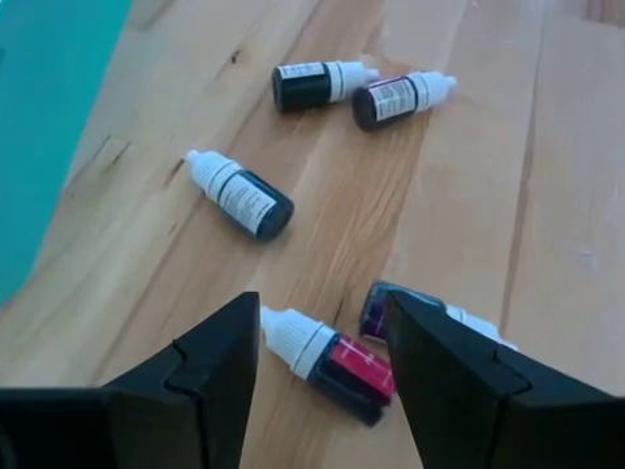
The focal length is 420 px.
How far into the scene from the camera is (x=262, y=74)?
0.686 feet

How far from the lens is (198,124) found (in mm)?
189

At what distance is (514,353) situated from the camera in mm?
73

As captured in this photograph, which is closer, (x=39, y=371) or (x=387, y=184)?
(x=39, y=371)

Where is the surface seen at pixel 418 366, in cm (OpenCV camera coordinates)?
(2.1, 2.7, 8.6)

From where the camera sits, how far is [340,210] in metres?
0.171

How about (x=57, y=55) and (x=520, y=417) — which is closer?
(x=520, y=417)

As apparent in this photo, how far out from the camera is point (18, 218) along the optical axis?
0.137 metres

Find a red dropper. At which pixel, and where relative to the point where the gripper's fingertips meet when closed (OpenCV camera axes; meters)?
[326,361], offset (0.001, 0.017, 0.013)

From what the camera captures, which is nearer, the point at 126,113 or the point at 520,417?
the point at 520,417

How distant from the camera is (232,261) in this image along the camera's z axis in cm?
15.6

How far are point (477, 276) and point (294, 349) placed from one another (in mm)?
76

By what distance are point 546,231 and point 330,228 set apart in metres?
0.086

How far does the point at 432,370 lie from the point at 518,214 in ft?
0.390

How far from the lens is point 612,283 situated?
16.3 centimetres

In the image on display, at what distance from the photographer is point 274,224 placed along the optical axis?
0.151 metres

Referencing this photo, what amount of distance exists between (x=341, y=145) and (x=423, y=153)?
1.43 inches

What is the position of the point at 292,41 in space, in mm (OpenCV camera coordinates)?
(-11, -103, 224)
